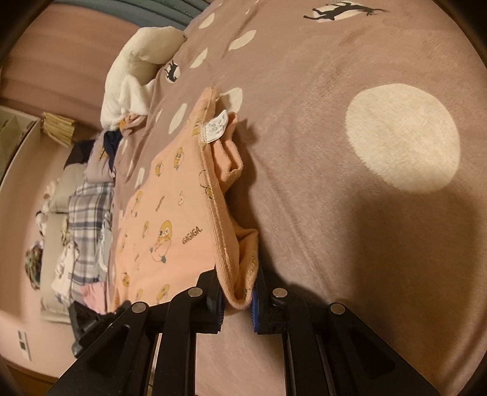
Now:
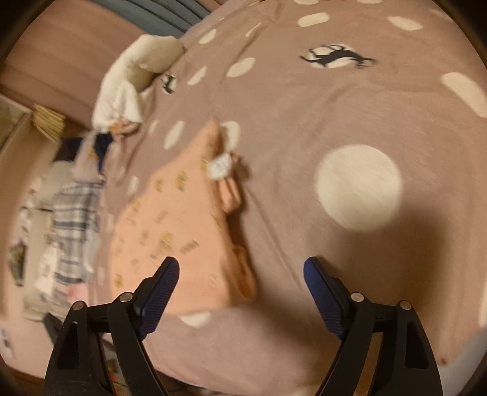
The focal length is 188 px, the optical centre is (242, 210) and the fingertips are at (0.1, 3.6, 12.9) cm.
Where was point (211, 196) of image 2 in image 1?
[204, 162]
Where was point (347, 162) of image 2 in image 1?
[382, 103]
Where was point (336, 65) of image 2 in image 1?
[345, 16]
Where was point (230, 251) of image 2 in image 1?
[230, 235]
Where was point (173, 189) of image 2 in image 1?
[171, 169]
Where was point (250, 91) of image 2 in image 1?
[253, 56]
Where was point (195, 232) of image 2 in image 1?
[193, 213]
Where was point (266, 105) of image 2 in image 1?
[272, 62]
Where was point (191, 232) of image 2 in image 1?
[189, 213]
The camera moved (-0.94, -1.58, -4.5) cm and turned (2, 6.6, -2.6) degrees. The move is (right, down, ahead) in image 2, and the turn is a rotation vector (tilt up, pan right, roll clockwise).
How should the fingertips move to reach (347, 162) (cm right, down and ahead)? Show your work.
Match in image 1: (382, 103)
Lens distortion: too large to triangulate
Depth ~ 12.1 cm
Right of the camera ~ 7.8 cm
Down from the camera ~ -3.5 cm
From the fingertips = (right, down, depth) - fingertips = (7.8, -3.5, 12.1) - (0.1, 3.6, 12.9) = (7.7, -7.1, -0.8) cm
Between the fingers? no
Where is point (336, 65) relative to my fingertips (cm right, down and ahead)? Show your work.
Match in image 1: (345, 16)
Lens distortion: too large to triangulate
Depth ~ 14.4 cm
Right of the camera ~ 10.6 cm
Down from the camera ~ -16.3 cm
From the fingertips = (right, down, depth) - fingertips = (10.6, -16.3, 14.4) - (0.1, 3.6, 12.9) = (10.5, -19.9, 1.5) cm
Between the fingers? no
